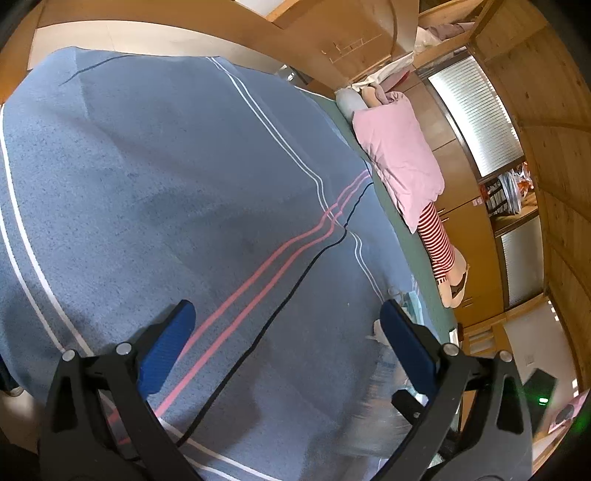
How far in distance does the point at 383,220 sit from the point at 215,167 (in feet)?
1.45

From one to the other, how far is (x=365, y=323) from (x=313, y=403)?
0.457 feet

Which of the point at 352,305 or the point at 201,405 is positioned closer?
the point at 201,405

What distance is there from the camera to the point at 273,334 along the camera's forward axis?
161 mm

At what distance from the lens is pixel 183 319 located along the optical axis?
0.10 metres

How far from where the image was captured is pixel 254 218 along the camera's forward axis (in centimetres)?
19.3

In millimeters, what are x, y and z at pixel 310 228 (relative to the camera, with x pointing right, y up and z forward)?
(27, 10, 251)

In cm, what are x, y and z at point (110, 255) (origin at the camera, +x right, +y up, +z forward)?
(-9.6, -1.0, 9.6)

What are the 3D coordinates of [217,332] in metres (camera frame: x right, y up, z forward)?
(-0.043, -0.059, 0.129)

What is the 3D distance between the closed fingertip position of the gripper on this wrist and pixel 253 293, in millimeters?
41

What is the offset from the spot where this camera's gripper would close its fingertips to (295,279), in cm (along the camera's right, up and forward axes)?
(0.9, -0.2, 7.2)

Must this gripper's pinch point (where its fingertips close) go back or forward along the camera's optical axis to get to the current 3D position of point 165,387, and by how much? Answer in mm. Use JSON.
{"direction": "back", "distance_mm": 41}

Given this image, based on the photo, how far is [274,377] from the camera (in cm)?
14.4

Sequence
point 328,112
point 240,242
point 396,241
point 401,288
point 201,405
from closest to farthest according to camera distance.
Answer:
point 201,405
point 240,242
point 401,288
point 396,241
point 328,112

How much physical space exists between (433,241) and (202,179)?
3.536ft

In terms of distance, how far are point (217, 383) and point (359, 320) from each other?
199 millimetres

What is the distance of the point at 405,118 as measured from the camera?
70.7 cm

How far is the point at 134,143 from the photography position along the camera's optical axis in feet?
0.41

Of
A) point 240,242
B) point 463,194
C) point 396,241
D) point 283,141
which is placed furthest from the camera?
point 463,194

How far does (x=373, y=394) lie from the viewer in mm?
223

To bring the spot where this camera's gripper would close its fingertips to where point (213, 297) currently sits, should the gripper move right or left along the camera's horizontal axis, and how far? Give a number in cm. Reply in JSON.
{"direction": "left", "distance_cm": 4.6}

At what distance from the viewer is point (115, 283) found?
0.308 ft

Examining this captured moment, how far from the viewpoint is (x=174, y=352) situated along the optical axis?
3.32 inches

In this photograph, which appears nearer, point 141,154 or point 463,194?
point 141,154

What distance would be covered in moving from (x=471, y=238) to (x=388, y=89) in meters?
1.05

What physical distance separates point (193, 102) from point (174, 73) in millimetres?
56

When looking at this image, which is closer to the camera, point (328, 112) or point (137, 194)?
point (137, 194)
